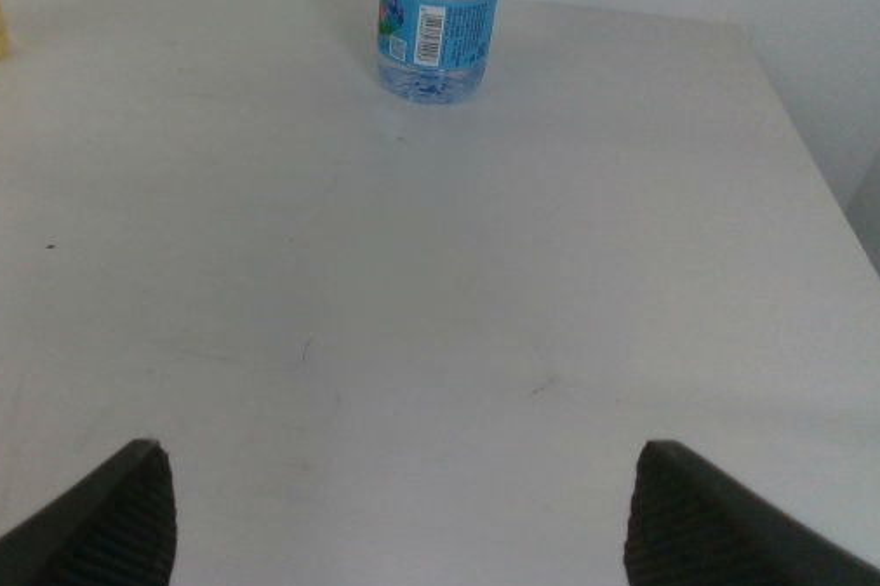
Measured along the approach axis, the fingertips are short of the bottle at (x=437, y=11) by 14.2 in.
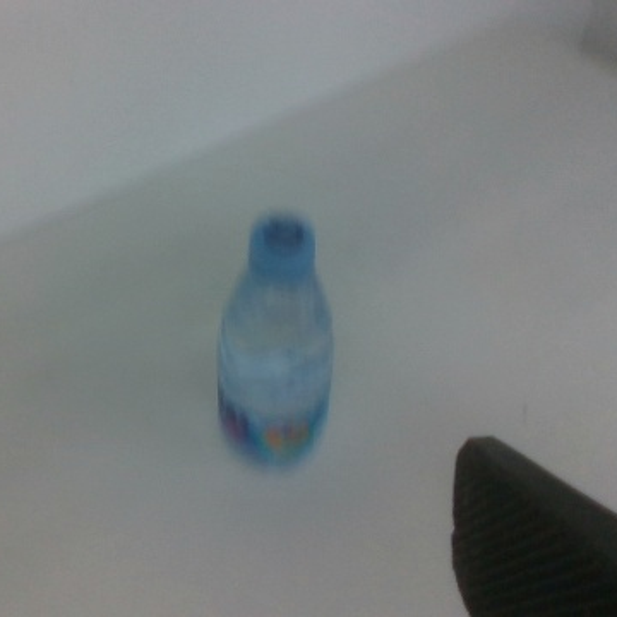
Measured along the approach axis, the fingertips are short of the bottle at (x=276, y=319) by 9.9 in.
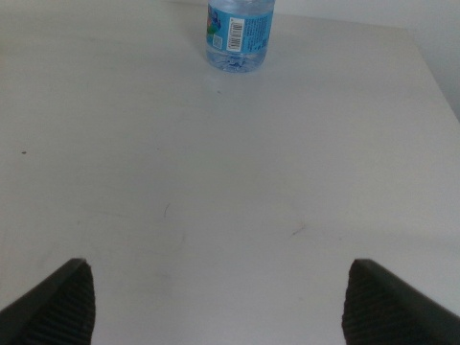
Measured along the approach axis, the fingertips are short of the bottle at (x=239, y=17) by 14.1 in.
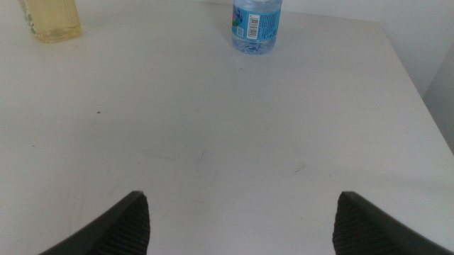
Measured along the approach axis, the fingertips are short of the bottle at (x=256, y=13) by 14.1 in.
